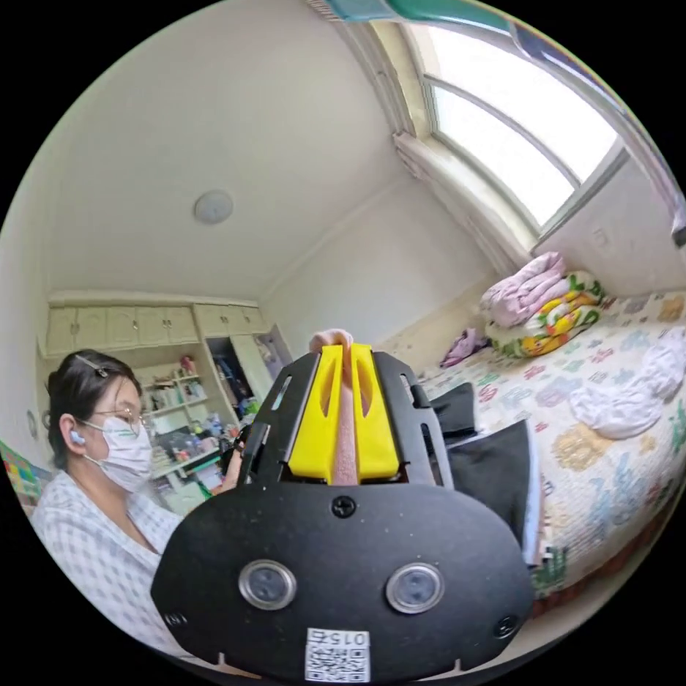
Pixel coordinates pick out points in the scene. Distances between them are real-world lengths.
The Euclidean distance from point x=211, y=479 to point x=398, y=338 measures 3.44 m.
Measured point to point, point x=289, y=256 and point x=251, y=191 are 1.54 m apart.
Point x=361, y=170 has a depth from the camera of 2.30 m.
